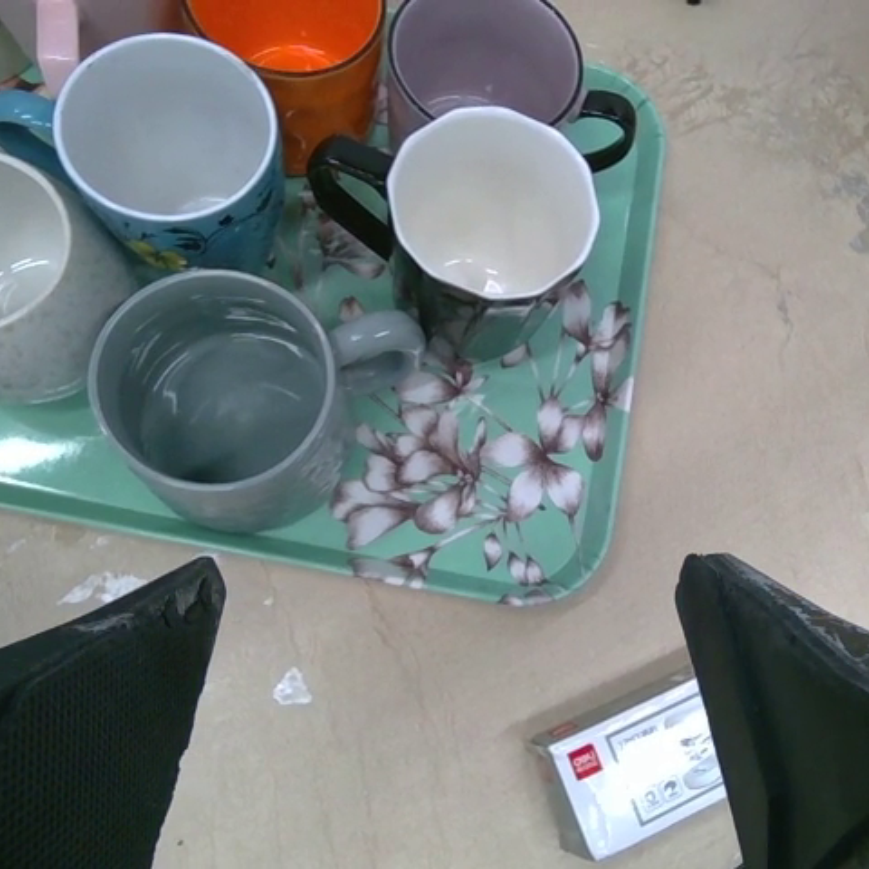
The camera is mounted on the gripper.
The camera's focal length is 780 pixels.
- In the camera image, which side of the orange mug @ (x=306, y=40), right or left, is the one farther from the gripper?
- Left
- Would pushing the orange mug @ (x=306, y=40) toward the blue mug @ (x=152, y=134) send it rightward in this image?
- No
